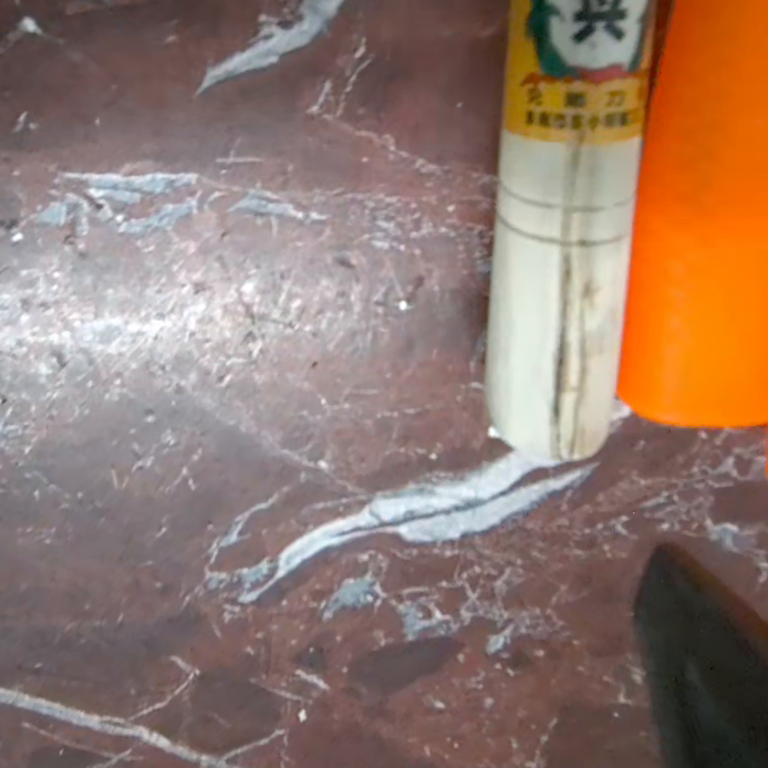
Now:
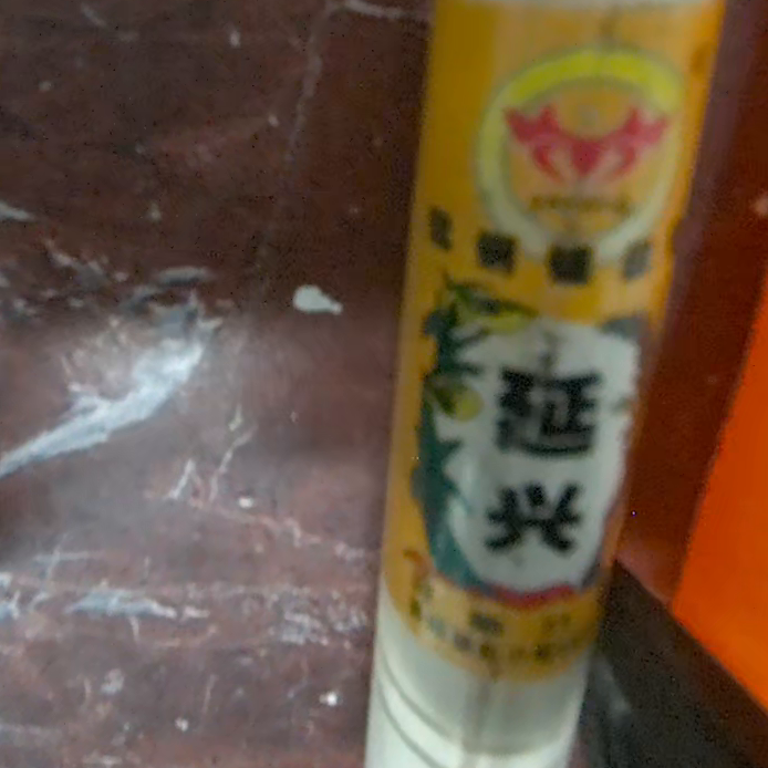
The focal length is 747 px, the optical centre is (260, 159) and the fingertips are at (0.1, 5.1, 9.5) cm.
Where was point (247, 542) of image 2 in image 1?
[357, 153]
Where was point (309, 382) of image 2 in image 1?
[408, 21]
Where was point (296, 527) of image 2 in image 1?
[390, 142]
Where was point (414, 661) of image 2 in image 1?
[526, 161]
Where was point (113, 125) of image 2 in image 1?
out of view
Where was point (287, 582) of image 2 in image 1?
[381, 191]
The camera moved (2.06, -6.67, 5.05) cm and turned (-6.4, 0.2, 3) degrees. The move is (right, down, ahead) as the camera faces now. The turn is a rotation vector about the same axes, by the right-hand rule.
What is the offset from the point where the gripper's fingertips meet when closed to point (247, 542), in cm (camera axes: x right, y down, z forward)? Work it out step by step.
Same point in image 1: (357, 153)
Lens distortion: small
Corrected for the turn = (357, 153) rotated by (6.4, -0.2, -3) degrees = (352, 64)
Parallax in y = 64 - 542 = -478 px
Pixels from centre = 64 - 159 = -95 px
Depth = (focal length * move down - pixels from centre * move ahead) / parallax = (747 * (-6.67) - (-95) * 5.05) / (-478) = (-4982.49 - (-479.75)) / (-478) = -4502.74 / (-478) = 9.4 cm
Right of the camera ≈ -0.2 cm
Down from the camera ≈ 4.5 cm
Offset = (right, down, depth) - fingertips = (-0.2, 4.5, 9.4) - (0.1, 5.1, 9.5) = (-0.3, -0.6, -0.1) cm
If I closed now, would that point be between the fingertips? yes
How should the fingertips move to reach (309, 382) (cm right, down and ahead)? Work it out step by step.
Same point in image 1: (408, 21)
Lens distortion: small
Corrected for the turn = (408, 21) rotated by (6.4, -0.2, -3) degrees = (400, -75)
Parallax in y = -75 - 382 = -457 px
Pixels from centre = -75 - 159 = -234 px
Depth = (focal length * move down - pixels from centre * move ahead) / parallax = (747 * (-6.67) - (-234) * 5.05) / (-457) = (-4982.49 - (-1181.7)) / (-457) = -3800.79 / (-457) = 8.3 cm
Right of the camera ≈ 0.5 cm
Down from the camera ≈ 2.3 cm
Offset = (right, down, depth) - fingertips = (0.5, 2.3, 8.3) - (0.1, 5.1, 9.5) = (0.4, -2.8, -1.2) cm
If I closed now, would that point be between the fingertips? no
